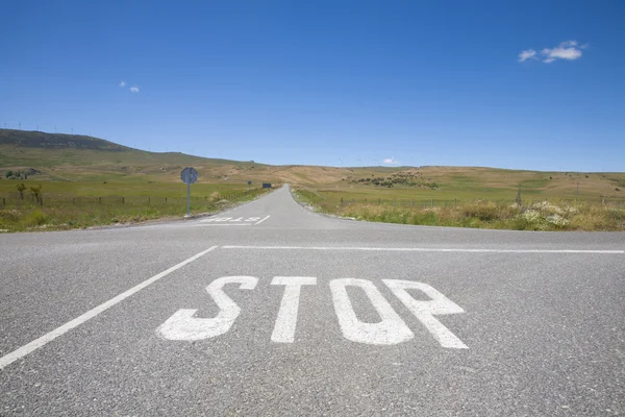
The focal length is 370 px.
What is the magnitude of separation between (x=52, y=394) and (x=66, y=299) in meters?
2.60

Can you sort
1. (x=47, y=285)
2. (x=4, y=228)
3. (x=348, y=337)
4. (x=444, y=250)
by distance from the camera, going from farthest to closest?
1. (x=4, y=228)
2. (x=444, y=250)
3. (x=47, y=285)
4. (x=348, y=337)

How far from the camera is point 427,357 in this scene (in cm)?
316

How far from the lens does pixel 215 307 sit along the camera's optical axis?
448cm

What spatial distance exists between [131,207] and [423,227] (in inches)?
1120

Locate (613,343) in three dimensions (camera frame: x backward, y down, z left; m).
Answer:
(-3.48, 1.26, -2.81)

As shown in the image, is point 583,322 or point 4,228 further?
point 4,228

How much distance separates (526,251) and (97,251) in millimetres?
10010

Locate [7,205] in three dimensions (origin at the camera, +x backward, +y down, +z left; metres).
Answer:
(-35.62, -0.25, 29.21)

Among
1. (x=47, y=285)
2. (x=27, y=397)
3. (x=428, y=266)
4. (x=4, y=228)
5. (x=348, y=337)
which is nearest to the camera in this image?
(x=27, y=397)

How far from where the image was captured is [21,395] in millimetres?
2518

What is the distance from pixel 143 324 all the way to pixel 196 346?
89 cm

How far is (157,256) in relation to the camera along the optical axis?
792 cm

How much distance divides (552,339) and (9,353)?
488cm

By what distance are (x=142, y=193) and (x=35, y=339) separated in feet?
251

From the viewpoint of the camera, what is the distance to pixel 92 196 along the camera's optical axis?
5838 centimetres

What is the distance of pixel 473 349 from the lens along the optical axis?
332 centimetres

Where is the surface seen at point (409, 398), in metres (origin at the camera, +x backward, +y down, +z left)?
(-2.53, 1.30, -0.66)

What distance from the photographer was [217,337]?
355 centimetres

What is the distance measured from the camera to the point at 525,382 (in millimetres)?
2750

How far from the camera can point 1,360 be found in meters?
3.01

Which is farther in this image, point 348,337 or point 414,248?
point 414,248

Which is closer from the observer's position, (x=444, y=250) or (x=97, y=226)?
(x=444, y=250)
